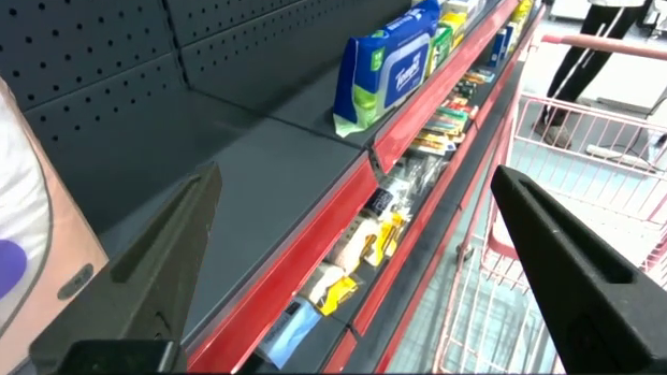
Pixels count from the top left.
Does the camera see the bare grey shelf board seen at 258,176 from a shorter distance than the spot at pixel 300,303?
Yes
Depth reading at the spot at pixel 86,24? Report lengths in millimetres.
Approximately 410 mm
Which is at a greater distance from the camera, the spot at pixel 516,317 or the spot at pixel 148,59?
The spot at pixel 516,317
is the spot at pixel 518,44 nearer to camera compared to the spot at pixel 559,40
No
Give the 3D distance separating the bare grey shelf board seen at 258,176 and the spot at pixel 434,250. Report lengths in millimetres.
Approximately 1051 mm
Find the depth of the spot at pixel 434,250. Report lengths in millimetres.
Approximately 1290 mm
